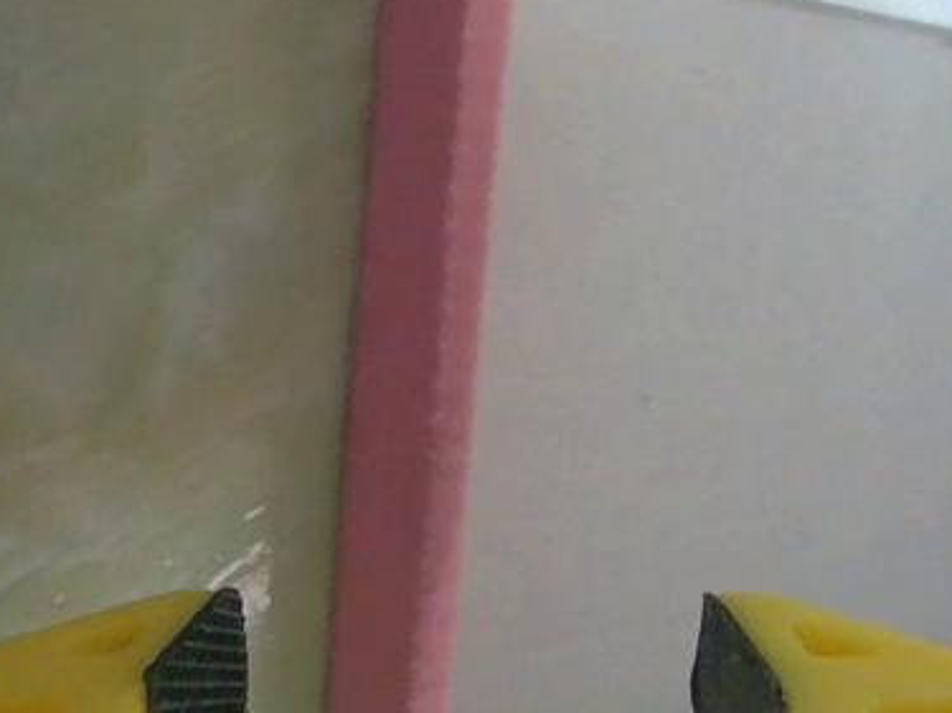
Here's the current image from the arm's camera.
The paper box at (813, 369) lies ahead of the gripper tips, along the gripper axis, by 7.3 cm.
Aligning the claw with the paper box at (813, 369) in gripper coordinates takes 5.9 cm right and 2.7 cm down.
